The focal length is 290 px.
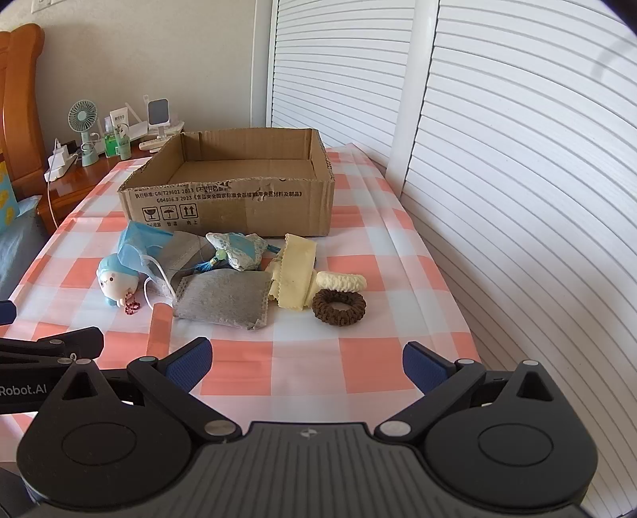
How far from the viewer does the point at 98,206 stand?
40.1cm

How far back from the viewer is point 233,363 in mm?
231

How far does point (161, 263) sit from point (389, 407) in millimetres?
246

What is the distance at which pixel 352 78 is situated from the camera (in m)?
0.573

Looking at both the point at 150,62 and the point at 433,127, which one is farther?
the point at 150,62

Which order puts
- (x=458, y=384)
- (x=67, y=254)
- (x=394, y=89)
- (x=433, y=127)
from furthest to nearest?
(x=394, y=89)
(x=433, y=127)
(x=67, y=254)
(x=458, y=384)

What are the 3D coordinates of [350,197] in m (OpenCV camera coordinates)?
(0.064, -0.116, 0.440)

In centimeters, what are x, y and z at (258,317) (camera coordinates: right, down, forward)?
(-4.5, 3.9, 26.2)

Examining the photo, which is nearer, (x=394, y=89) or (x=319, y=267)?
(x=319, y=267)

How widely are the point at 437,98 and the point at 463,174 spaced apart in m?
0.128

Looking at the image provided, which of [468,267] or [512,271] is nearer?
[512,271]

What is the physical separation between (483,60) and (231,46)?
943mm

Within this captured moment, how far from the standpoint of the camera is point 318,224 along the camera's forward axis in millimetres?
347

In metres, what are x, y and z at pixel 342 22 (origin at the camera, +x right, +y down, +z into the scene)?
(0.080, -0.601, 0.518)

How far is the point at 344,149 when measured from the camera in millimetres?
611

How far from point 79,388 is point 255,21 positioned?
3.966 ft

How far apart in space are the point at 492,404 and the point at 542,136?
36.2 centimetres

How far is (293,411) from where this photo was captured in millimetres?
201

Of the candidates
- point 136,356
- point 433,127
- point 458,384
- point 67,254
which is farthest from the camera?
point 433,127

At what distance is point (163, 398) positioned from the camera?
6.3 cm

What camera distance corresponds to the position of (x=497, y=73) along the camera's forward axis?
10.31 inches

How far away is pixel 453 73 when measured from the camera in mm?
324

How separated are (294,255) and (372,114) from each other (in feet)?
1.448
